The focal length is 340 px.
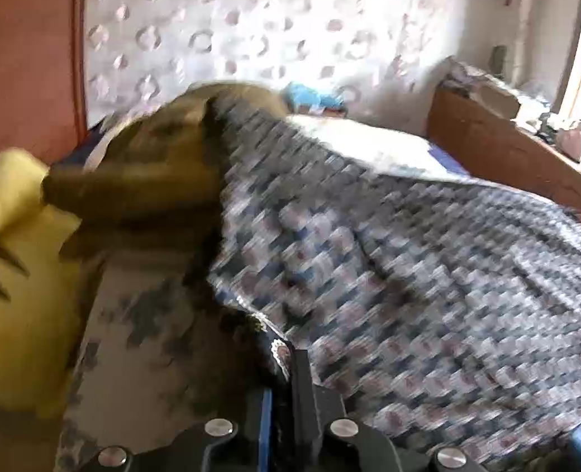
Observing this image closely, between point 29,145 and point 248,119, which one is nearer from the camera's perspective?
point 248,119

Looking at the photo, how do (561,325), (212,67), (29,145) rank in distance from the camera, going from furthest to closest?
(212,67) → (29,145) → (561,325)

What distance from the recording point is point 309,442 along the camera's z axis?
0.07m

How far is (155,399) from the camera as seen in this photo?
0.458 feet

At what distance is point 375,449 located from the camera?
0.06m

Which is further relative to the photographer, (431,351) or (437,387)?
(431,351)

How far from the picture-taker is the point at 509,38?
1.72 meters

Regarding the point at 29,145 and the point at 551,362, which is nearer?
the point at 551,362

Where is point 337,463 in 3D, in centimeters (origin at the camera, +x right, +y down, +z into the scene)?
(1.1, 5.0, 6.5)

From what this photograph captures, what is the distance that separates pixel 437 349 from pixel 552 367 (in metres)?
0.11

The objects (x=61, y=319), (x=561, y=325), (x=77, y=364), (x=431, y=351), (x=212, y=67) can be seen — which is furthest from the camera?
(x=212, y=67)

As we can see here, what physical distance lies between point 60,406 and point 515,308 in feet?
1.65

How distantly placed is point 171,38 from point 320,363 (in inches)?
81.45

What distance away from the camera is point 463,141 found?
1.95 meters

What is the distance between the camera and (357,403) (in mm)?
148

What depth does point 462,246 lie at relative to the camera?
0.29 metres

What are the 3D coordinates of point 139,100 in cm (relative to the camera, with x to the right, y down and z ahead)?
(-90.2, -84.8, 185.2)

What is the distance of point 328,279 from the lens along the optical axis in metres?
0.20

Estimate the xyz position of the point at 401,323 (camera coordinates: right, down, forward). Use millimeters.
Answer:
(68, 52, 196)

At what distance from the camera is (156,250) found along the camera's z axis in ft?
0.68

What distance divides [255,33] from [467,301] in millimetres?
2017

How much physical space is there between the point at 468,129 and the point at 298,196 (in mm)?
2099

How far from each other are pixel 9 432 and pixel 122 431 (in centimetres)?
33.8
